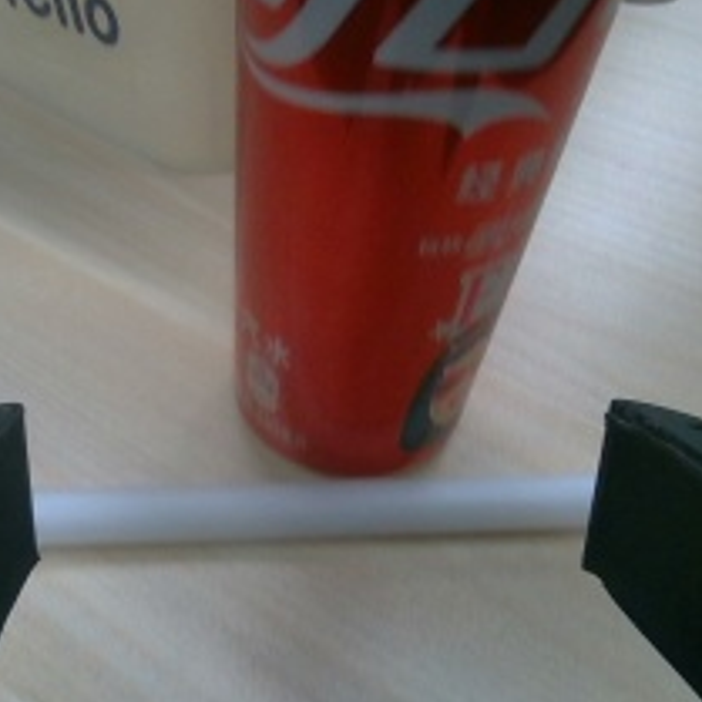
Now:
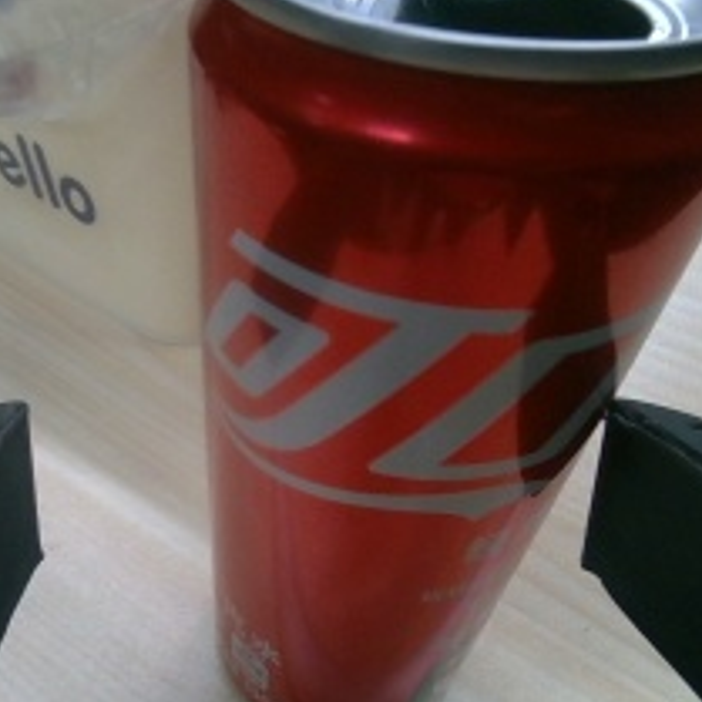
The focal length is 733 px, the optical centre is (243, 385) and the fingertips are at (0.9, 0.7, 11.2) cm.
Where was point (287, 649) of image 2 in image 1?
[296, 350]
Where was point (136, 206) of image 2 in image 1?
[158, 11]
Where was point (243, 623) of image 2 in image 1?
[258, 329]
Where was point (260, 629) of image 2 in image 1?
[273, 329]
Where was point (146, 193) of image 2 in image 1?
out of view
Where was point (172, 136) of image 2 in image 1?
out of view
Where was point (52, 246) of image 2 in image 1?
[74, 79]
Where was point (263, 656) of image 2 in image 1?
[275, 362]
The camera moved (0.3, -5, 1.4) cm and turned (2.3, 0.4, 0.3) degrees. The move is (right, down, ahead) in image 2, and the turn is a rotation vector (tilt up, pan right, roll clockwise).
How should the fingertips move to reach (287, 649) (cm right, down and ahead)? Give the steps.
Same point in image 1: (296, 350)
Lens distortion: small
Corrected for the turn = (296, 350) rotated by (-2.3, -0.4, -0.3) degrees = (291, 379)
Parallax in y = 379 − 649 = -270 px
Pixels from centre = 379 − 385 = -6 px
Depth = (focal length × move down − pixels from centre × move ahead) / parallax = (733 × (-5) − (-6) × 1.4) / (-270) = (-3665 − (-8.4)) / (-270) = -3656.6 / (-270) = 13.5 cm
Right of the camera = (x − centre x) × depth / focal length = (287 − 243) × 13.5 / 733 = 0.8 cm
Down from the camera = (y − centre y) × depth / focal length = (649 − 385) × 13.5 / 733 = 4.9 cm
From the fingertips = (right, down, depth) − fingertips = (0.8, 4.9, 13.5) − (0.9, 0.7, 11.2) = (-0.1, 4.2, 2.3) cm
Would closing now pinch that exact spot? no
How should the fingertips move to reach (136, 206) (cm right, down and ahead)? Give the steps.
Same point in image 1: (158, 11)
Lens distortion: small
Corrected for the turn = (158, 11) rotated by (-2.3, -0.4, -0.3) degrees = (153, 48)
Parallax in y = 48 − 206 = -158 px
Pixels from centre = 48 − 385 = -337 px
Depth = (focal length × move down − pixels from centre × move ahead) / parallax = (733 × (-5) − (-337) × 1.4) / (-158) = (-3665 − (-471.8)) / (-158) = -3193.2 / (-158) = 20.2 cm
Right of the camera = (x − centre x) × depth / focal length = (136 − 243) × 20.2 / 733 = -2.9 cm
Down from the camera = (y − centre y) × depth / focal length = (206 − 385) × 20.2 / 733 = -4.9 cm
From the fingertips = (right, down, depth) − fingertips = (-2.9, -4.9, 20.2) − (0.9, 0.7, 11.2) = (-3.8, -5.6, 9.0) cm
Would closing now pinch that exact spot? no
